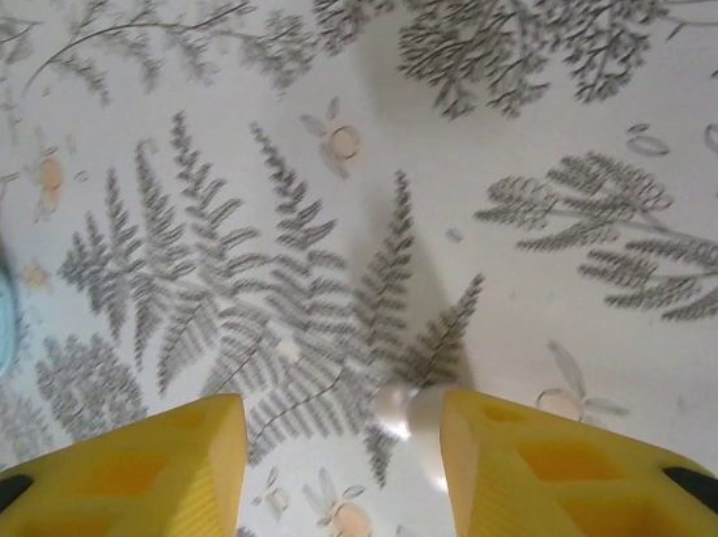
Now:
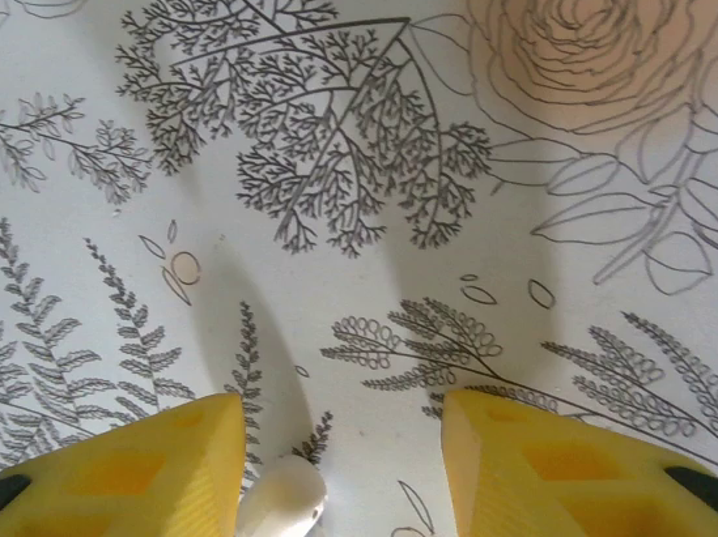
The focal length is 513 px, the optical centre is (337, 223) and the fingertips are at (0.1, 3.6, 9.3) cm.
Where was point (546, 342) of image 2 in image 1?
out of view
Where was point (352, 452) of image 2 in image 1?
[501, 315]
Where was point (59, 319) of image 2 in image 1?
[224, 200]
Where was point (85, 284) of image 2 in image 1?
[249, 165]
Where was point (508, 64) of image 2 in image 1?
out of view
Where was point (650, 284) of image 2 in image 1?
out of view
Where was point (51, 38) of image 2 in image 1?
out of view
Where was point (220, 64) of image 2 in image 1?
out of view
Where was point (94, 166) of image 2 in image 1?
[263, 55]
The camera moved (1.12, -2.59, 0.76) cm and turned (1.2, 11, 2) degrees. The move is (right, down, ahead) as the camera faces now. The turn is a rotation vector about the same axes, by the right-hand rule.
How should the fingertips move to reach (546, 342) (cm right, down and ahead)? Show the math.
In image 1: out of view, so can't triangulate
Depth by eye ≈ 8.8 cm
Right of the camera = (x − centre x) × depth ÷ focal length = (546 − 337) × 8.8 ÷ 513 = 3.6 cm
Down from the camera = (y − centre y) × depth ÷ focal length = (342 − 223) × 8.8 ÷ 513 = 2.0 cm
Offset = (right, down, depth) − fingertips = (3.6, 2.0, 8.8) − (0.1, 3.6, 9.3) = (3.5, -1.6, -0.5) cm
Would closing now pinch that exact spot? maybe
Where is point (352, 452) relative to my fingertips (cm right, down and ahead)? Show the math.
In image 1: (501, 315)
Lens distortion: small
With the camera's turn undone = (501, 315) rotated by (-1.2, -11, -2) degrees = (401, 318)
Shift in y = 318 − 452 = -134 px
Pixels from centre = 318 − 223 = 95 px
Depth = (focal length × move down − pixels from centre × move ahead) ÷ shift = (513 × (-2.59) − 95 × 0.76) ÷ (-134) = (-1328.67 − 72.2) ÷ (-134) = -1400.87 ÷ (-134) = 10.5 cm
Right of the camera = (x − centre x) × depth ÷ focal length = (352 − 337) × 10.5 ÷ 513 = 0.3 cm
Down from the camera = (y − centre y) × depth ÷ focal length = (452 − 223) × 10.5 ÷ 513 = 4.7 cm
Offset = (right, down, depth) − fingertips = (0.3, 4.7, 10.5) − (0.1, 3.6, 9.3) = (0.2, 1.1, 1.2) cm
Would closing now pinch that exact spot? maybe
